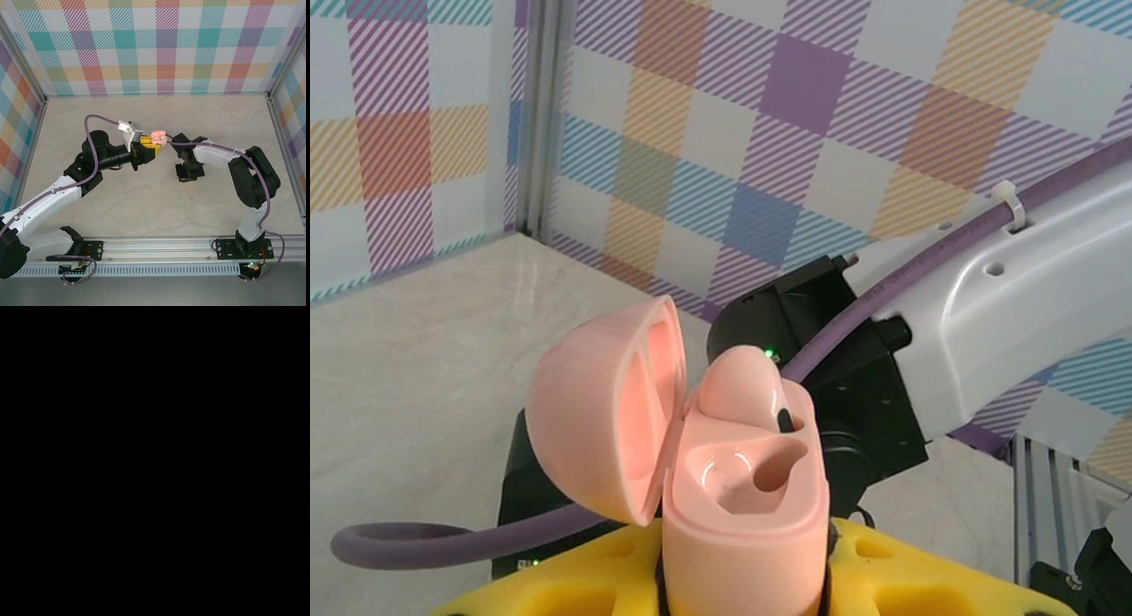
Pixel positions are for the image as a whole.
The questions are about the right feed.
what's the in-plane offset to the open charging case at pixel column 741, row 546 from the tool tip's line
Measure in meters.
0.001 meters to the left, 0.023 meters up

